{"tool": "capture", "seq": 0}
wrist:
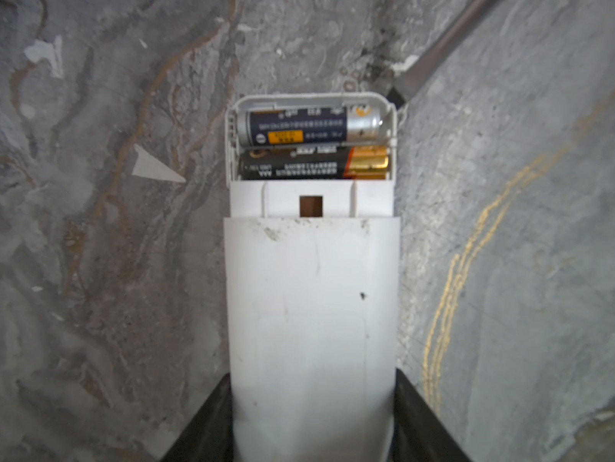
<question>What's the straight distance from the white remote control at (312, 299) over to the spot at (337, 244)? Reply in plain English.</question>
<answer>Straight line: 17 mm.</answer>
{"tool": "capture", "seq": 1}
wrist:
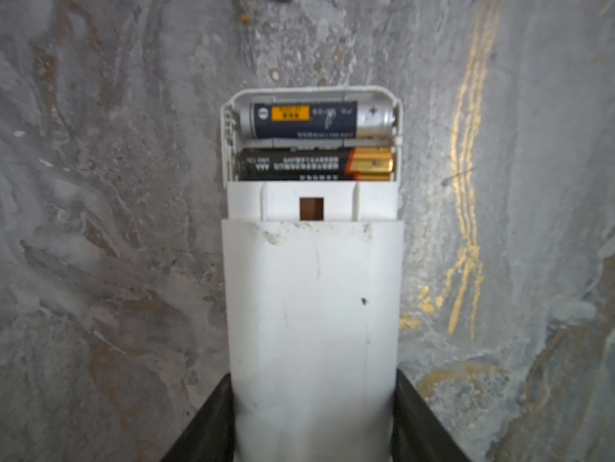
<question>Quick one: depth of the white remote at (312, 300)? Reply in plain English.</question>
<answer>74 mm, roughly.</answer>
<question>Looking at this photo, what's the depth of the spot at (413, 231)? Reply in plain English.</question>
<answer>The camera is 88 mm from the spot at (413, 231).</answer>
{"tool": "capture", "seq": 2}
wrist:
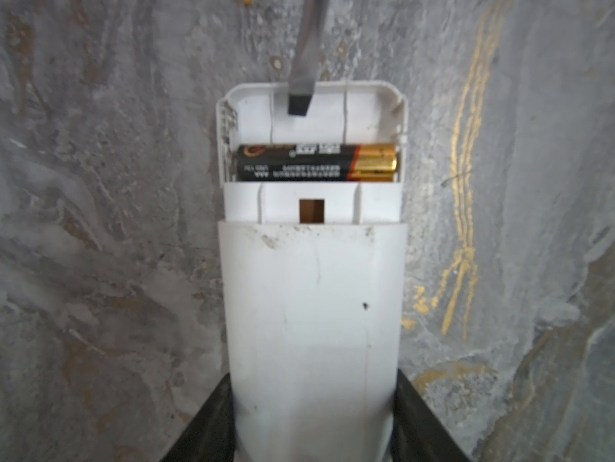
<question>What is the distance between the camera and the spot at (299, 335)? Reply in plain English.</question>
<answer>Looks like 73 mm.</answer>
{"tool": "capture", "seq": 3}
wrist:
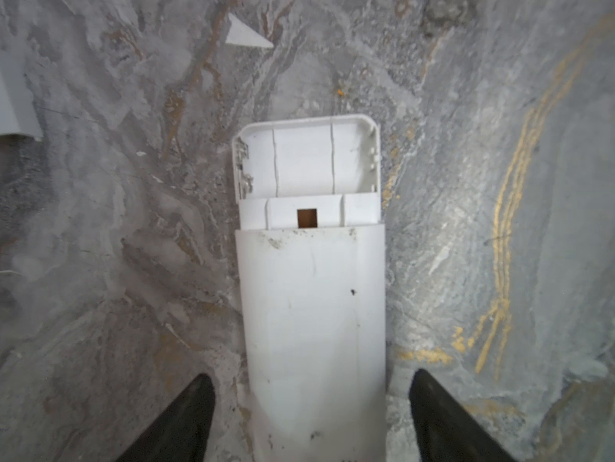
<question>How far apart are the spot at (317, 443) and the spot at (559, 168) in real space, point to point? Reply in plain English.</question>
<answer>I'd say 132 mm.</answer>
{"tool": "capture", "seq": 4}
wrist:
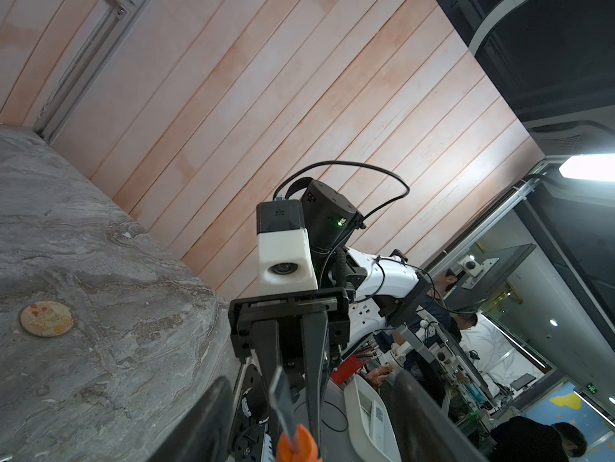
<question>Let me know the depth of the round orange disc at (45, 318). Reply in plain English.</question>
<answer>About 370 mm.</answer>
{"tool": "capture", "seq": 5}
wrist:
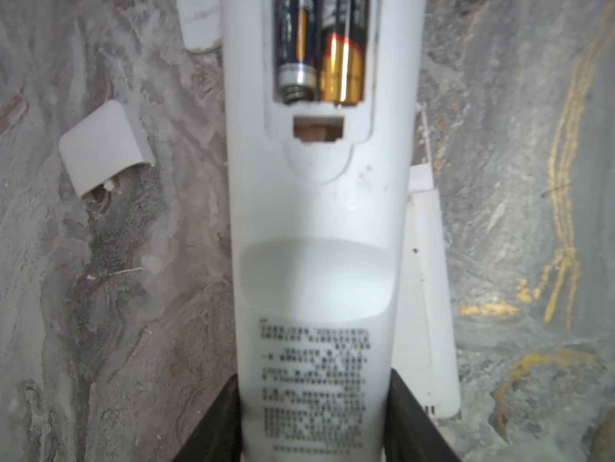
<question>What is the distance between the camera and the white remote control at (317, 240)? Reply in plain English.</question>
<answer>I'd say 66 mm.</answer>
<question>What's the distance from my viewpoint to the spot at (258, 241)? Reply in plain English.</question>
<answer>The depth is 69 mm.</answer>
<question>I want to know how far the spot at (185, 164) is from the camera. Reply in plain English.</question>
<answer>146 mm.</answer>
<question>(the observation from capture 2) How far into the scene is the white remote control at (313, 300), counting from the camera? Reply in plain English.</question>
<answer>The camera is 72 mm from the white remote control at (313, 300).</answer>
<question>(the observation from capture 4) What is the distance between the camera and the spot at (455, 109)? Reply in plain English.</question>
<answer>Somewhere near 734 mm.</answer>
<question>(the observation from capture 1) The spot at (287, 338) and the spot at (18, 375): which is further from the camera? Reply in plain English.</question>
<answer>The spot at (18, 375) is the farther one.</answer>
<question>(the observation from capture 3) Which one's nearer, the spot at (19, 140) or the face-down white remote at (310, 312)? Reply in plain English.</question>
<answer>The face-down white remote at (310, 312), by the look of it.</answer>
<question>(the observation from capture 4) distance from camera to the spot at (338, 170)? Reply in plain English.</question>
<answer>Roughly 759 mm from the viewpoint.</answer>
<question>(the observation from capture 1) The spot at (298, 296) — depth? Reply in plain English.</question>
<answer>Estimated at 74 mm.</answer>
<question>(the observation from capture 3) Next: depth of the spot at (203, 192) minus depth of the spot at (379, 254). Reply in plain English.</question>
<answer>About 21 mm further away.</answer>
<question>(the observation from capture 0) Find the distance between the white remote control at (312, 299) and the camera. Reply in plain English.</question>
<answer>The white remote control at (312, 299) sits about 75 mm away.</answer>
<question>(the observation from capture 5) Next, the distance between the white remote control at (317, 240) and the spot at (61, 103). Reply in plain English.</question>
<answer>Around 197 mm.</answer>
